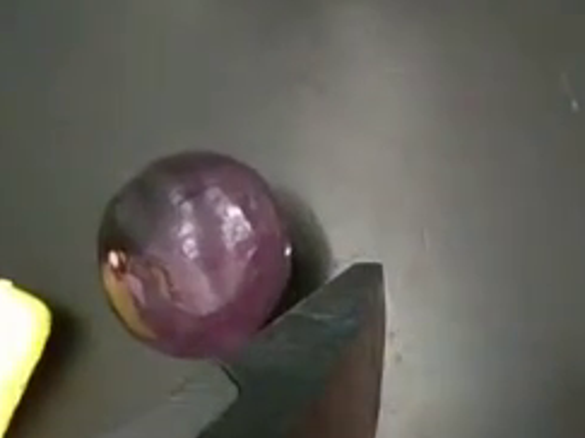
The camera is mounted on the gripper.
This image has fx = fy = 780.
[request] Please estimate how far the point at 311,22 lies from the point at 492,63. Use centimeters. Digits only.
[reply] 8
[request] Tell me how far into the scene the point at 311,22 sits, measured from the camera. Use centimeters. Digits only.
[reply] 32
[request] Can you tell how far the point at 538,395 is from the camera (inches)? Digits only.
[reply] 10
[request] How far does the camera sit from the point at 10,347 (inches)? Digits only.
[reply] 12
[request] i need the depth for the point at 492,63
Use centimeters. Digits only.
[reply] 30
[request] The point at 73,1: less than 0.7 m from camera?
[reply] Yes
